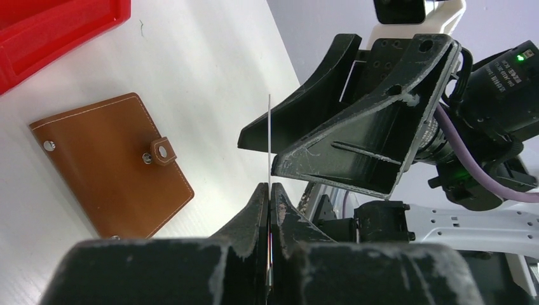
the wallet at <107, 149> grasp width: 8 cm
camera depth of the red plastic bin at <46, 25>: 15 cm
